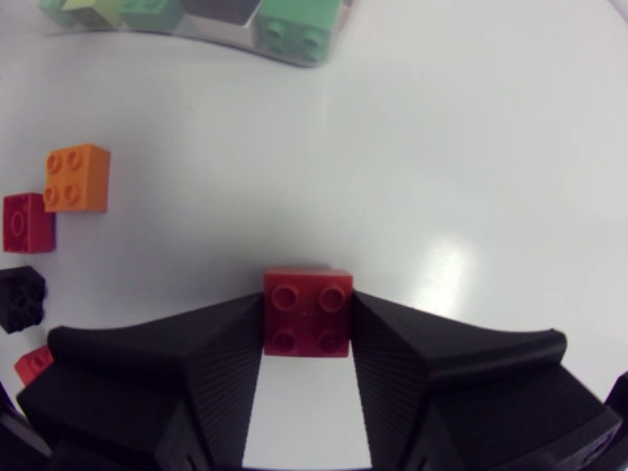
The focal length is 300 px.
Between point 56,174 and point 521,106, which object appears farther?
point 521,106

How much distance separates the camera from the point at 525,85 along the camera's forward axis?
0.136 metres

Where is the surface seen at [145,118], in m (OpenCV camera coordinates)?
(-0.084, -0.058, 0.124)

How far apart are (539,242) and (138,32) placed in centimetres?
26.5

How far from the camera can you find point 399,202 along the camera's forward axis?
131 mm

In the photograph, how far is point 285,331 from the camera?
98mm

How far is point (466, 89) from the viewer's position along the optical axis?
13.3cm

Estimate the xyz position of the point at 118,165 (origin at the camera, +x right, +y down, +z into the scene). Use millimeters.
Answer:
(-98, -34, 123)

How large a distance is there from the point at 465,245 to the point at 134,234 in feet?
0.527

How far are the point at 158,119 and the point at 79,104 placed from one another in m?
0.064

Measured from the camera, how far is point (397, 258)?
0.132 meters

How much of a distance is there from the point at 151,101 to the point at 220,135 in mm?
46

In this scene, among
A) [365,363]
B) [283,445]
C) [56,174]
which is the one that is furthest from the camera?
[283,445]

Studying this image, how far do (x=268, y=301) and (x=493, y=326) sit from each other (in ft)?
0.398

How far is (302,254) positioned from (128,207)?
0.087m

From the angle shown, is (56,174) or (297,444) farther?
(297,444)

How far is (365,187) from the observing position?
13.0 centimetres

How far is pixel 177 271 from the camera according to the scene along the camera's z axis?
0.412 feet

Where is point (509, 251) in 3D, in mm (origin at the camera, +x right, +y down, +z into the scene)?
(105, 10, 135)

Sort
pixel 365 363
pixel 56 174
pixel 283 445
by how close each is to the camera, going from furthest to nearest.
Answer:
pixel 283 445, pixel 56 174, pixel 365 363

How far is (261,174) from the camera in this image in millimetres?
128

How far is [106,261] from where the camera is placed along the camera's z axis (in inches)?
4.85

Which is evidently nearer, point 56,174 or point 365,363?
point 365,363
